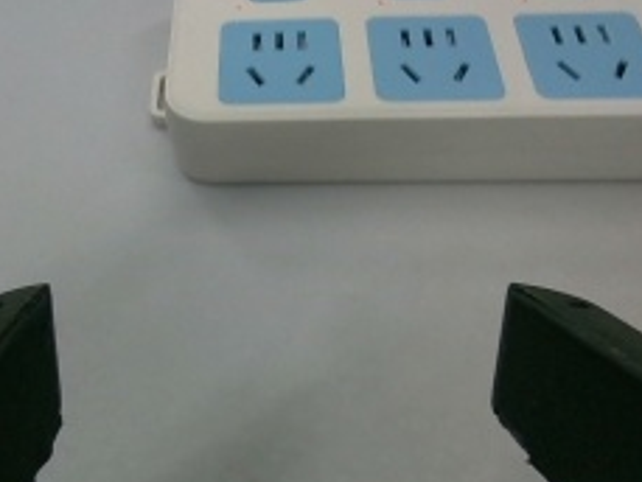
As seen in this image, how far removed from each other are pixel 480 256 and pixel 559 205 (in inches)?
1.23

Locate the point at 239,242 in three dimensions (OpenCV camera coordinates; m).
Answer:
(-0.024, 0.001, 0.177)

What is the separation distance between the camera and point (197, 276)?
169mm

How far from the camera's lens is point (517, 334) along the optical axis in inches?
3.81

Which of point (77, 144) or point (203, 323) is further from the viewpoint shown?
point (77, 144)

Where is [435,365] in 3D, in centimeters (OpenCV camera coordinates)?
(2.9, 3.2, 16.1)

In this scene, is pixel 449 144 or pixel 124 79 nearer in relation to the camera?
pixel 449 144

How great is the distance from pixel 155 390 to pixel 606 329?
0.345 ft

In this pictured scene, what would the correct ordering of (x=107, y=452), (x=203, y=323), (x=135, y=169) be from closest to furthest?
(x=107, y=452), (x=203, y=323), (x=135, y=169)

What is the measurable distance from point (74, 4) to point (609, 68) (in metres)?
0.186

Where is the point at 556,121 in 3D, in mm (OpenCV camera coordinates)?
(61, -31, 172)

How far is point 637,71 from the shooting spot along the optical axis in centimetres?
18.3

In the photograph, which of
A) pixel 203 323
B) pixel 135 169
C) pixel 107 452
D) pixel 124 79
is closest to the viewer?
pixel 107 452

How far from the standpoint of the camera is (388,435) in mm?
149

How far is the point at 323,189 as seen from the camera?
19.0cm

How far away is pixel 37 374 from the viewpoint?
0.273 feet

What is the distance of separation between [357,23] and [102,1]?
0.110m

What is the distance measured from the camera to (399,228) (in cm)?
18.4

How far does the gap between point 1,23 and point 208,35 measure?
10.0 centimetres

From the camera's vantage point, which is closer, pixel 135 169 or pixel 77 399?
pixel 77 399

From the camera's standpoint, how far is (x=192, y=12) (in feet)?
0.607

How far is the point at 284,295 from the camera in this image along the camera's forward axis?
0.168m

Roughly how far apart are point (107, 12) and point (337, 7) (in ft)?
0.314
